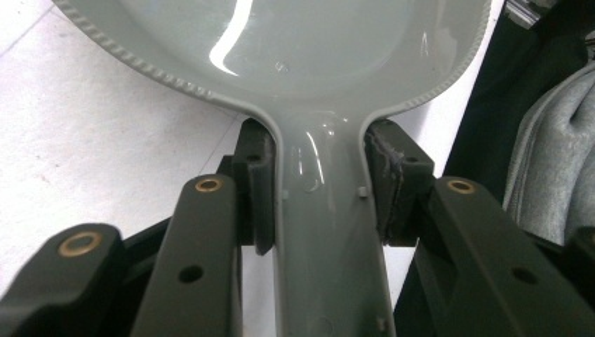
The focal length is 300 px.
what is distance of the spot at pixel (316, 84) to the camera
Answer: 0.120 metres
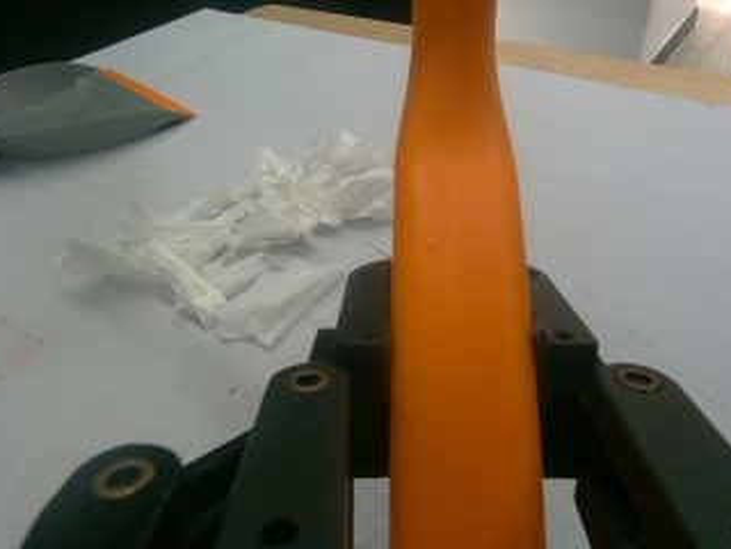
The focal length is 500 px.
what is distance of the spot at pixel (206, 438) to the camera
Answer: 0.200 metres
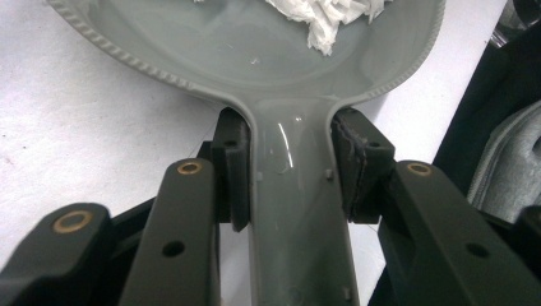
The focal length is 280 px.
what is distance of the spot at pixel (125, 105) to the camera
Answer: 0.109 metres
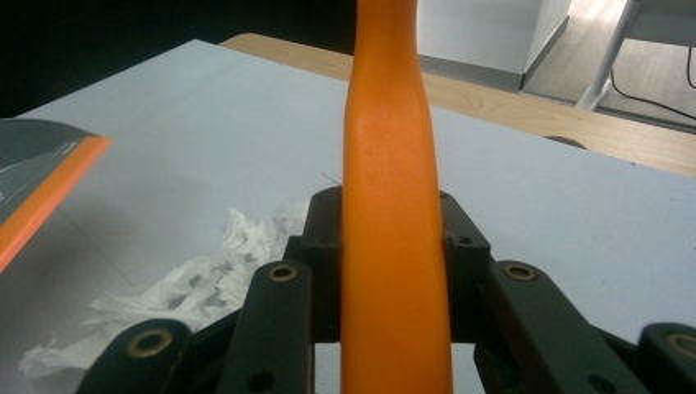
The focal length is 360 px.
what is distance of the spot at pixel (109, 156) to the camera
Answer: 0.347 metres
